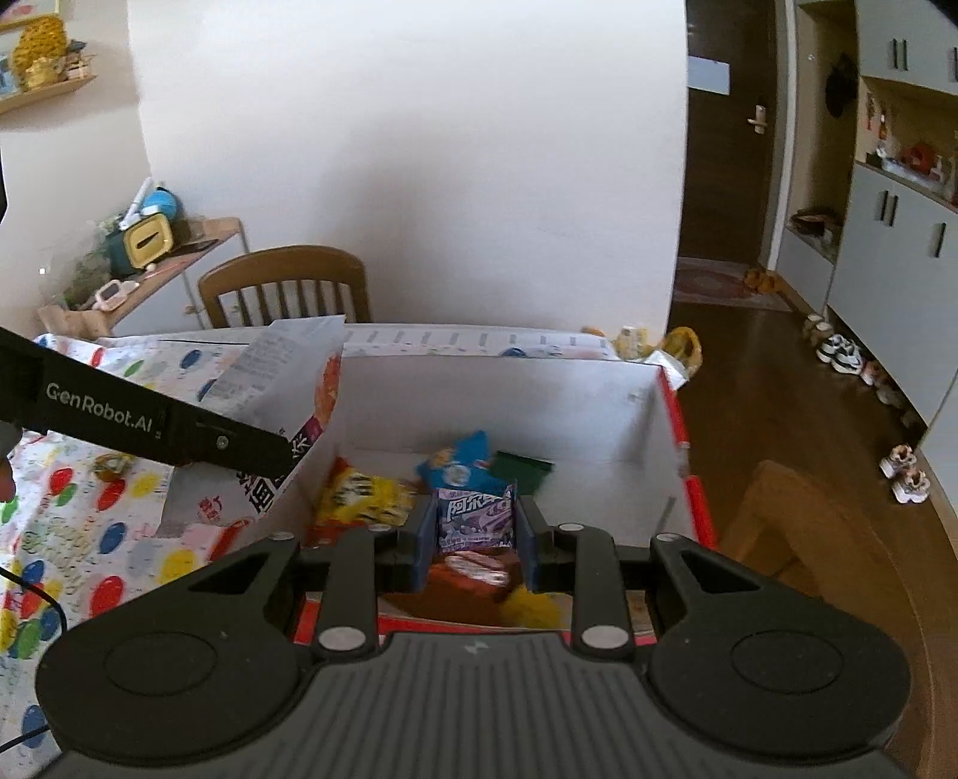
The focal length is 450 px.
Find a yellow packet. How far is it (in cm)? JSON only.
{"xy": [365, 497], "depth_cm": 29.2}
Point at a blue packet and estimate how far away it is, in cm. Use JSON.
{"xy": [458, 468], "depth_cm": 33.8}
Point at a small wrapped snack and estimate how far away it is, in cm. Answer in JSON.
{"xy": [111, 465], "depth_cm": 38.3}
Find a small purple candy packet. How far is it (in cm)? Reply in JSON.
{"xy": [475, 519], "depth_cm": 13.7}
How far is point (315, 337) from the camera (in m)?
0.19
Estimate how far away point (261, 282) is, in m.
0.91
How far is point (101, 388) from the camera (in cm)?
8.3
